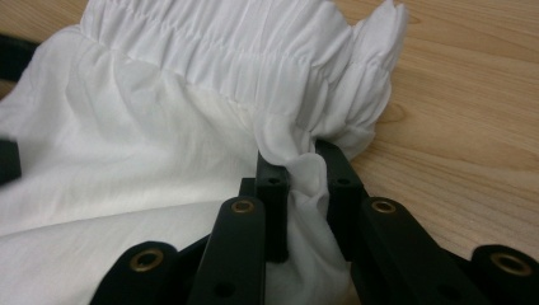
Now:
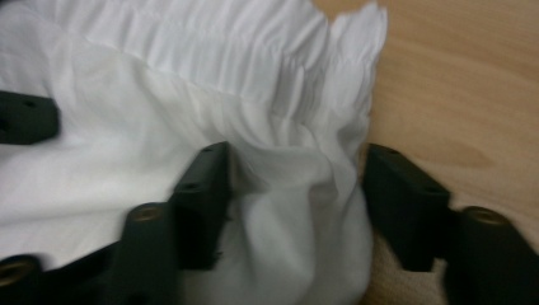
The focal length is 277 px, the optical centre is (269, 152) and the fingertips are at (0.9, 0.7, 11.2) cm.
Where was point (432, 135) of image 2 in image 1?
[477, 138]
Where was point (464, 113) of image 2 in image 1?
[513, 115]
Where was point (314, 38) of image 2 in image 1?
[341, 50]
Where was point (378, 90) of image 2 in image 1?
[415, 94]
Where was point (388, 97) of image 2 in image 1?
[426, 100]
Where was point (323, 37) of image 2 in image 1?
[349, 48]
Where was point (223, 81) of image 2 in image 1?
[258, 98]
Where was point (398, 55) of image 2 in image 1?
[435, 59]
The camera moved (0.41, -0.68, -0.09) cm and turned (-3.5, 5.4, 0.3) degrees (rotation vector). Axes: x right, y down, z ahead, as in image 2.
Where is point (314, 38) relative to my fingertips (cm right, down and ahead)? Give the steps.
Match in image 1: (341, 50)
Lens distortion: small
With the camera's turn undone = (341, 50) rotated by (3.5, -5.4, -0.3) degrees = (315, 32)
Disparity in y = 32 - 38 = -6 px, too small to triangulate
Depth by eye ~ 12.8 cm
Right of the camera = (x - centre x) * depth / focal length = (314 - 269) * 12.8 / 277 = 2.1 cm
Down from the camera = (y - centre y) * depth / focal length = (38 - 152) * 12.8 / 277 = -5.3 cm
Offset = (right, down, depth) - fingertips = (2.1, -5.3, 12.8) - (0.9, 0.7, 11.2) = (1.2, -6.0, 1.6) cm
Would the fingertips close on that exact spot? no
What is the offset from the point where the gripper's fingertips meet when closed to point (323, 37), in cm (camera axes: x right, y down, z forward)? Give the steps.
Match in image 1: (349, 48)
Lens distortion: small
With the camera's turn undone = (349, 48) rotated by (3.5, -5.4, -0.3) degrees = (322, 30)
Disparity in y = 30 - 37 = -7 px, too small to triangulate
Depth by eye ~ 12.8 cm
Right of the camera = (x - centre x) * depth / focal length = (323 - 269) * 12.8 / 277 = 2.5 cm
Down from the camera = (y - centre y) * depth / focal length = (37 - 152) * 12.8 / 277 = -5.3 cm
Offset = (right, down, depth) - fingertips = (2.5, -5.3, 12.8) - (0.9, 0.7, 11.2) = (1.6, -6.0, 1.6) cm
Would the fingertips close on that exact spot? no
